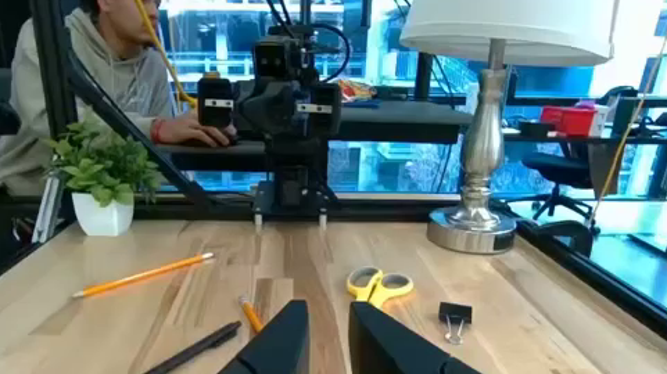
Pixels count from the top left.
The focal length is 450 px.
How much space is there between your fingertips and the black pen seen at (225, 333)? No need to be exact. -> 34 cm
